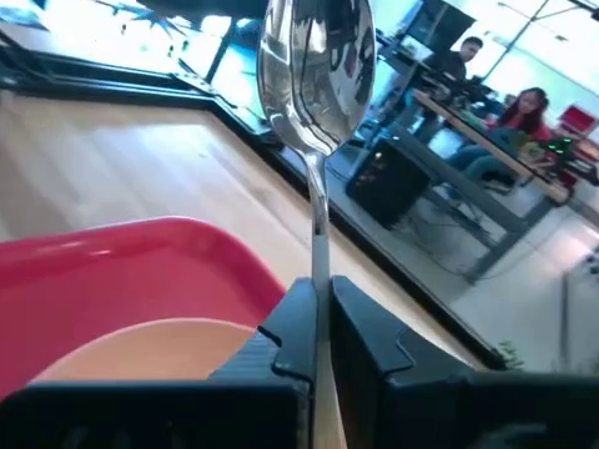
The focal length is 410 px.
[request] How far away does the spoon at column 317, row 64 sit from the point where this was shot?
A) 6.2 cm
B) 11.8 cm
[reply] B) 11.8 cm
[request] Which one is closer to the lens, the spot at column 152, row 64 or the spot at column 80, row 287, in this image?
A) the spot at column 80, row 287
B) the spot at column 152, row 64
[reply] A) the spot at column 80, row 287
[request] Looking at this photo, is the spot at column 428, row 164 farther from the camera than the spot at column 300, row 122?
A) Yes
B) No
[reply] A) Yes
